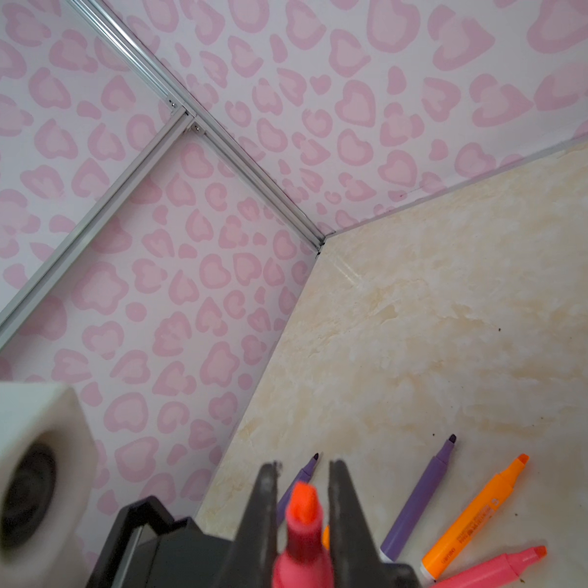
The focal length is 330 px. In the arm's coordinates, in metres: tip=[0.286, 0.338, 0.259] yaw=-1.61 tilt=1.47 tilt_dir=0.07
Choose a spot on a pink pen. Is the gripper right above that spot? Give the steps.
Pink pen: at (302, 557)
Going straight down, the gripper lands: below the picture
Offset right in the picture ≈ 0.006 m
Offset up in the picture ≈ -0.020 m, ignoring height (the point only appears above the landing spot because of the viewpoint)
Picture right, in the arm's axes = (cos(yaw), sin(yaw)) = (cos(-1.61), sin(-1.61)) = (-0.039, -0.999)
Picture up, in the arm's axes = (-sin(yaw), cos(yaw)) = (0.999, -0.039)
Move = offset right × picture right + offset up × picture up = 0.006 × (-0.039, -0.999) + (-0.020) × (0.999, -0.039) = (-0.020, -0.005) m
New position = tip + move = (0.286, 0.338) + (-0.020, -0.005) = (0.266, 0.333) m
Distance to move = √((-0.020)² + (-0.005)²) = 0.021 m
Lined up (within 0.02 m)? 0.021 ≥ 0.02, so no
